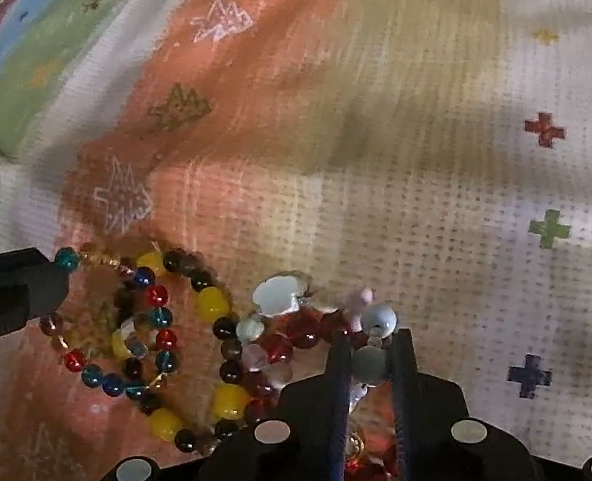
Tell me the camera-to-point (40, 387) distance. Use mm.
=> 187
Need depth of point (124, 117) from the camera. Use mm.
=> 246
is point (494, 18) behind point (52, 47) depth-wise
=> No
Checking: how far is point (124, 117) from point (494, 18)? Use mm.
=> 218
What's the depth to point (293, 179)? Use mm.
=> 184
